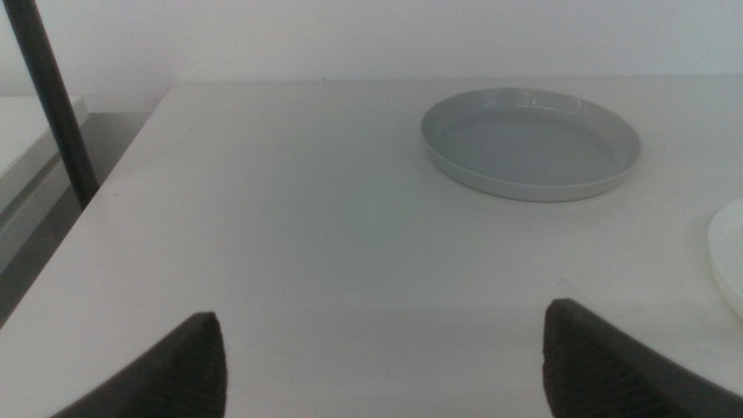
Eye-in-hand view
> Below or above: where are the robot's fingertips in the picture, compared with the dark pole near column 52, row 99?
Below.
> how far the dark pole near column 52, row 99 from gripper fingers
About 38.9 cm.
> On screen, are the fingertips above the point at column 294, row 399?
Yes.
